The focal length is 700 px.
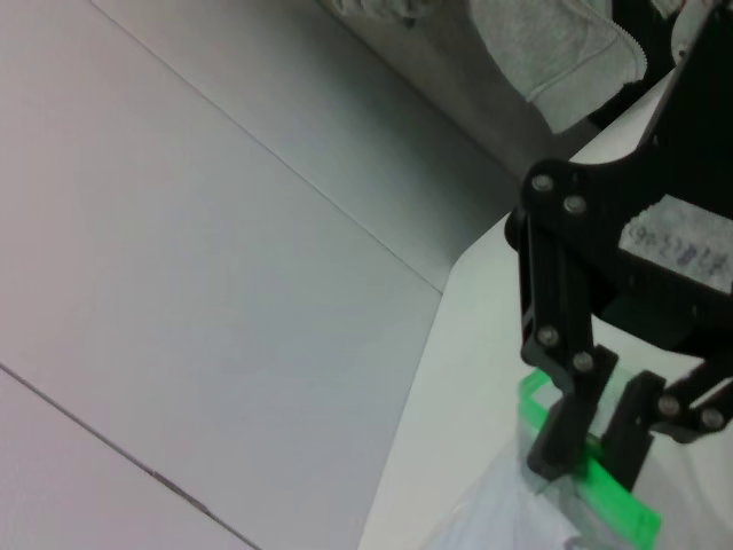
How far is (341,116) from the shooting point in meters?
0.898

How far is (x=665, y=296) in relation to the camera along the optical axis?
6.45 inches

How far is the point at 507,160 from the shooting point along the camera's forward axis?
110.1 cm

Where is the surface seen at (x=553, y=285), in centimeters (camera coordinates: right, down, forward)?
(4.7, 0.2, 17.0)

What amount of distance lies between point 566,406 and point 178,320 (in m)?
0.449

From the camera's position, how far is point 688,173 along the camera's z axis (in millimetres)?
173

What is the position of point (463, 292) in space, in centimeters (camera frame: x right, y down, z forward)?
(11.4, 1.6, 76.2)

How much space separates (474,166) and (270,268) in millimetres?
491

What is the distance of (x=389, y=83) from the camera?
103.2 centimetres

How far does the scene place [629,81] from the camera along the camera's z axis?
0.723 m

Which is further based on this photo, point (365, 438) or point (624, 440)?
point (365, 438)

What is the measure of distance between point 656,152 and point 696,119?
0.014 metres

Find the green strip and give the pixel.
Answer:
[594, 487]

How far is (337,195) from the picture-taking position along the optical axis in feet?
2.610

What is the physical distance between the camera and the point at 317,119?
857 millimetres

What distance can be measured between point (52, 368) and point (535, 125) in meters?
0.819

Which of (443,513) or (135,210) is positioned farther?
(135,210)

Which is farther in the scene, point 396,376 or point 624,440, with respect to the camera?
point 396,376
